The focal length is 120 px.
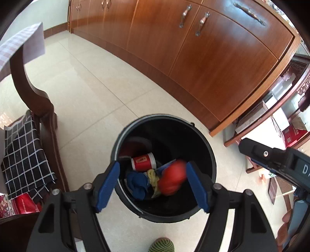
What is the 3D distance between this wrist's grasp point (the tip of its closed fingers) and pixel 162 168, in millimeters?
246

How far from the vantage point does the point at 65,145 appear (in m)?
0.403

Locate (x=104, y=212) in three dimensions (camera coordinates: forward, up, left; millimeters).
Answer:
(330, -287, 167)

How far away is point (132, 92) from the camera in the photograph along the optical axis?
629 mm

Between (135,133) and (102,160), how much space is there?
0.235 metres

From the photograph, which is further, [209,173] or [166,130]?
[166,130]

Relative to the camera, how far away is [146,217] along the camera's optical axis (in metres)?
0.165

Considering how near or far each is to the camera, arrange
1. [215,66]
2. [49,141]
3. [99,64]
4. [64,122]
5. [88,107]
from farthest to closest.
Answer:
1. [99,64]
2. [88,107]
3. [64,122]
4. [215,66]
5. [49,141]

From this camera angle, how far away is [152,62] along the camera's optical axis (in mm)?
620

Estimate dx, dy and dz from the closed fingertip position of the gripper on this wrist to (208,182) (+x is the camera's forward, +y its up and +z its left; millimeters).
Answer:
(-54, -4, -44)

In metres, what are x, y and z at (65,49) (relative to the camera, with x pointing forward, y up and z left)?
(0.760, 0.873, 0.899)

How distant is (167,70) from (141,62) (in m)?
0.210

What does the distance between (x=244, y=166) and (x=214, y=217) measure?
2.725 feet

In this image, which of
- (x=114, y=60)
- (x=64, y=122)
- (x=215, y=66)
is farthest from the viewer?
(x=114, y=60)

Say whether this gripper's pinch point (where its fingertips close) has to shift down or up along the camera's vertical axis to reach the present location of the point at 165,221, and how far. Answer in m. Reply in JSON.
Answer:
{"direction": "down", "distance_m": 0.125}

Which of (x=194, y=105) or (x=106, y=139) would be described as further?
(x=194, y=105)

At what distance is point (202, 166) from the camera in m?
0.284

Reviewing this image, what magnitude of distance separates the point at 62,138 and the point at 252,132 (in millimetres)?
933

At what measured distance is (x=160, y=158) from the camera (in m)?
0.445

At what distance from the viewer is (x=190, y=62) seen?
1.534 feet

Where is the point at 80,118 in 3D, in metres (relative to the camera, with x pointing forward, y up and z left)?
(0.478, 0.064, 0.331)

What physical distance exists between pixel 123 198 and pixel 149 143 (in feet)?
0.752

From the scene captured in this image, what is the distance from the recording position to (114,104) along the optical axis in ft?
1.852

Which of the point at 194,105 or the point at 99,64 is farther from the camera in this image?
the point at 99,64

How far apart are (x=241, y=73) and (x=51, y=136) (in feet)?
2.502

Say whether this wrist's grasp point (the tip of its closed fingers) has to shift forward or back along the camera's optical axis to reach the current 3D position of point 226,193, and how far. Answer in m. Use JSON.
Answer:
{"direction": "back", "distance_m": 0.070}

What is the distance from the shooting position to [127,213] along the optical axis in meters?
0.351
